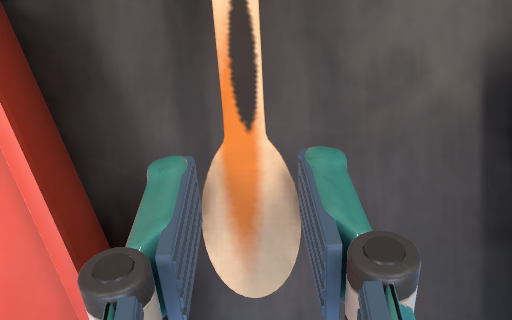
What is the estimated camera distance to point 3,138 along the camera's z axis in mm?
152

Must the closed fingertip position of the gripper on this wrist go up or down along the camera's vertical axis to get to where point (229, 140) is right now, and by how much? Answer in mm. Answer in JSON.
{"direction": "up", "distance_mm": 21}

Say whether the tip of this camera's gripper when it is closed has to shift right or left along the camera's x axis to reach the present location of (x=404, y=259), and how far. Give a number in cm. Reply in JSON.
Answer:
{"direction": "right", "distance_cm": 3.2}

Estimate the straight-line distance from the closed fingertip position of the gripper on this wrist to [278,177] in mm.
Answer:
20

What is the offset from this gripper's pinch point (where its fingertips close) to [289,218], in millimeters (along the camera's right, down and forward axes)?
(12, 3, 16)

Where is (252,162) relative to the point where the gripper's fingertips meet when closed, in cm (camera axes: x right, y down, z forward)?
(0.1, -1.5, 1.6)

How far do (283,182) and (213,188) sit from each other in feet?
0.072

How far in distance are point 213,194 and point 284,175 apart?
0.023 m

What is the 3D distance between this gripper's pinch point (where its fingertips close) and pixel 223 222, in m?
0.019

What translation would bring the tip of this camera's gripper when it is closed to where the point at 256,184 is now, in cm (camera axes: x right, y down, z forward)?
(0.2, -0.8, 1.6)

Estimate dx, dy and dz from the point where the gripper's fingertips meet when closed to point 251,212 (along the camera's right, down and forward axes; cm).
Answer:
(0.0, 0.1, 1.7)

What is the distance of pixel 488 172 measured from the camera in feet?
0.667

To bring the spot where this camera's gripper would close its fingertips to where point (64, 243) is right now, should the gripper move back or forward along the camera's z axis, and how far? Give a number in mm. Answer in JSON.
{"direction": "forward", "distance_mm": 20}

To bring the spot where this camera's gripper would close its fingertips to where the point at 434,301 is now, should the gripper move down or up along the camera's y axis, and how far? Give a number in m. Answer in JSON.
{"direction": "down", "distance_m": 0.045}

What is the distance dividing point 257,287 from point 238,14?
0.279 ft

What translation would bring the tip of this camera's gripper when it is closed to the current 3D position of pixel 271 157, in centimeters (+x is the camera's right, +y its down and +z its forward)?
(0.7, -1.6, 1.5)

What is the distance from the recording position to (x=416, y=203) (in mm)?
204

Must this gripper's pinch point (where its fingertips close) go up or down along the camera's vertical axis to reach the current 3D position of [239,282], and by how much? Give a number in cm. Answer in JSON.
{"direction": "down", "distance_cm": 2.4}

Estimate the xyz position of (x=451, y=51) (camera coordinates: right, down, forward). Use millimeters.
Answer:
(80, -44, 199)

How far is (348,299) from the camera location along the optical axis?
0.105m
